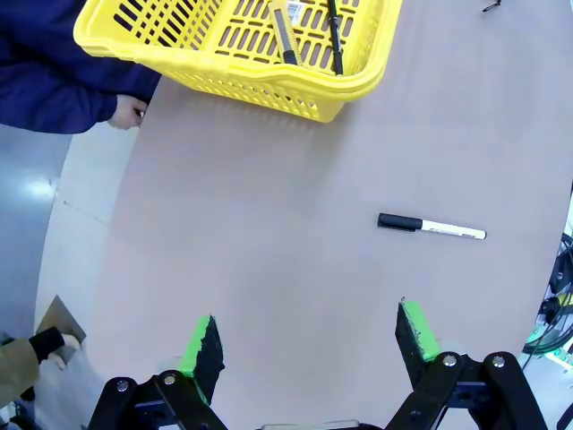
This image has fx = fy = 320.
Question: How far does the thin black pen near x=336, y=41 lie from the point of view of this shot?
Answer: Approximately 35.1 cm

Question: What's the distance from my viewpoint to the spot at x=234, y=23?
Answer: Approximately 37.0 cm

Question: Please compute the straight-line distance between the thin black pen near x=336, y=41 and the marker near x=429, y=226.
Answer: Approximately 25.0 cm

